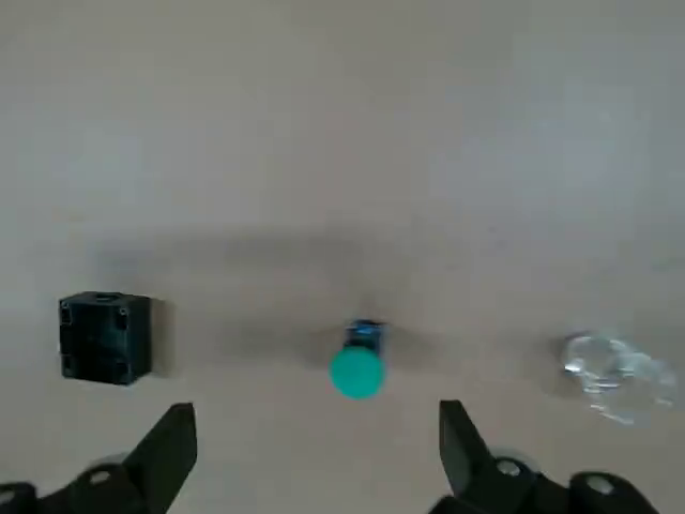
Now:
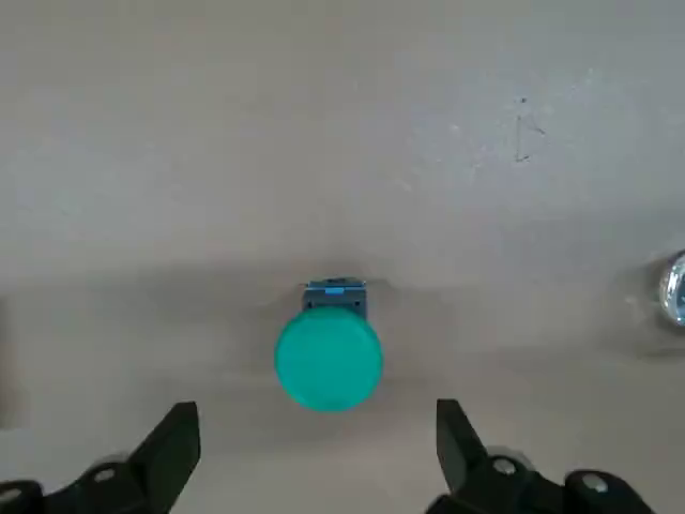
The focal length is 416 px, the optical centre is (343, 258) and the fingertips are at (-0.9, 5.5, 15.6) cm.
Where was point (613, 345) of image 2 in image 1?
[532, 386]
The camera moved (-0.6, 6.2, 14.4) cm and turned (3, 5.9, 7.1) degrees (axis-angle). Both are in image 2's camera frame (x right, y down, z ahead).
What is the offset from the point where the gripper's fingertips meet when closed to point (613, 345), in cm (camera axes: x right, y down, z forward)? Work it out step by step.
Same point in image 1: (532, 386)
Lens distortion: small
Without the rotation = (532, 386) rotated by (-3, -5.9, -7.1) degrees = (500, 383)
Disparity in x = 500 - 613 = -113 px
Pixels from centre = 500 - 343 = 157 px
Depth = (focal length * move right - pixels from centre * move ahead) / disparity = (416 * (-0.6) - 157 * 14.4) / (-113) = (-249.6 - 2260.8) / (-113) = -2510.4 / (-113) = 22.2 cm
Right of the camera ~ 14.6 cm
Down from the camera ~ 4.7 cm
Offset = (right, down, depth) - fingertips = (14.6, 4.7, 22.2) - (-0.9, 5.5, 15.6) = (15.5, -0.8, 6.6) cm
Between the fingers? no
